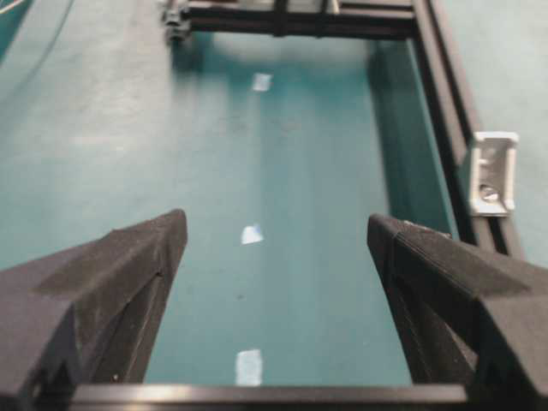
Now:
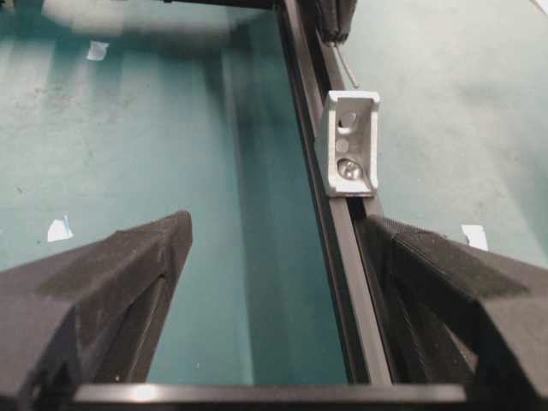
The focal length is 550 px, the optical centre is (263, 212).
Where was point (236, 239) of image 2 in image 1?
hidden
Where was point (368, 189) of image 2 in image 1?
[504, 210]
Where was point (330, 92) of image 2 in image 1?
[477, 133]
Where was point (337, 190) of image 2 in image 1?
[479, 211]
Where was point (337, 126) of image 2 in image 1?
[479, 159]
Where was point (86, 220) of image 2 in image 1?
[269, 226]
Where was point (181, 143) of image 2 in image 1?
[337, 163]
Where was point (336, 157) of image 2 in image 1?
[478, 184]
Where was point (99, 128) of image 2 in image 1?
[271, 150]
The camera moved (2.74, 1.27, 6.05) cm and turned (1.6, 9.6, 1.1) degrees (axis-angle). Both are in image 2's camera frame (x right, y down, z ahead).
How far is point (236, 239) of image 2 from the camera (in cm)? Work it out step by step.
Match in image 1: hidden, so can't triangulate
Depth ≈ 22.8 cm
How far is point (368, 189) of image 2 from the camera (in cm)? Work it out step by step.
Match in image 1: (504, 210)
Lens distortion: small
Corrected for the turn = (504, 210) rotated by (-1.6, -9.6, -1.1) degrees = (401, 222)
Shift in x = 401 - 368 = 33 px
Pixels from centre = 401 - 263 = 138 px
Depth = (focal length * move right - pixels from centre * move ahead) / shift = (550 * 2.74 - 138 * 6.05) / 33 = (1507 - 834.9) / 33 = 672.1 / 33 = 20.4 cm
